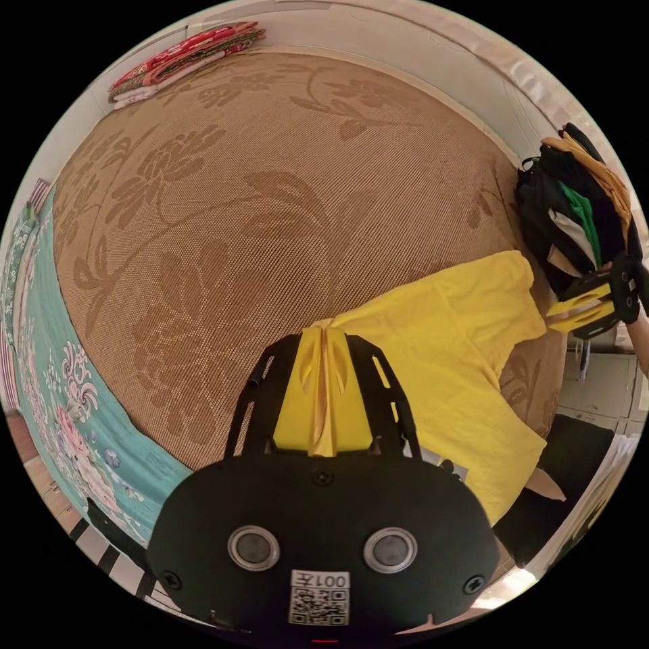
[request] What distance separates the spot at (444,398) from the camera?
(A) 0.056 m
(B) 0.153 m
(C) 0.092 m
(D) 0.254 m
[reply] D
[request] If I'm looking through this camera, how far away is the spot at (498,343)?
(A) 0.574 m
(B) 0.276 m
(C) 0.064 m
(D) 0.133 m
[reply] B
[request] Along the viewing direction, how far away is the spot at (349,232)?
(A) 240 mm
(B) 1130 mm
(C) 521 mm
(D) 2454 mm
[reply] A
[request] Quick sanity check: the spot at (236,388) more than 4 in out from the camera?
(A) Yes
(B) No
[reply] A
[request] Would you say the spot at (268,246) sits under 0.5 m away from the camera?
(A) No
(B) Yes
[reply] B
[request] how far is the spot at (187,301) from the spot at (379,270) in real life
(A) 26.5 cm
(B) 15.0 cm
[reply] A
